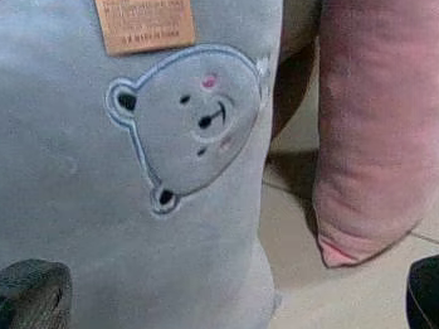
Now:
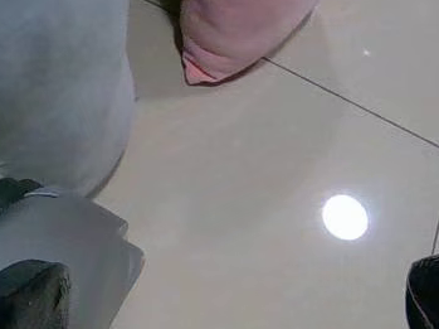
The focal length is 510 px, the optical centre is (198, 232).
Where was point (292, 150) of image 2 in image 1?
out of view
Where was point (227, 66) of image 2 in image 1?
[369, 246]
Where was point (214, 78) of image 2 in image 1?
[355, 259]
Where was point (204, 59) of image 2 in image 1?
[344, 242]
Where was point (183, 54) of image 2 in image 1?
[318, 237]
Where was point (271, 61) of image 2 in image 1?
[413, 233]
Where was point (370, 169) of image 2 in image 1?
out of view
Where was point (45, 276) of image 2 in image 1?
on the gripper
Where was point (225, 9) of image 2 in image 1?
[366, 193]
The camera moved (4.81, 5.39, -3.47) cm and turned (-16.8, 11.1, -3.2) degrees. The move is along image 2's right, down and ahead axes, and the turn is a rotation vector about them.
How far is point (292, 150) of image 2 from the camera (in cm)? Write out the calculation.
In image 1: out of view, so can't triangulate
Estimated depth ≈ 64.7 cm
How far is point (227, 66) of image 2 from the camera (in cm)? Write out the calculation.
In image 1: (369, 246)
Lens distortion: small
Without the rotation = (369, 246) rotated by (16.8, -11.1, 3.2) degrees = (271, 102)
Shift in x = 271 - 227 = 44 px
Pixels from centre = 271 - 198 = 73 px
Depth = (focal length × move right - pixels from centre × move ahead) / shift = (510 × 4.81 - 73 × (-3.47)) / 44 = (2453.1 - (-253.31)) / 44 = 2706.41 / 44 = 61.5 cm
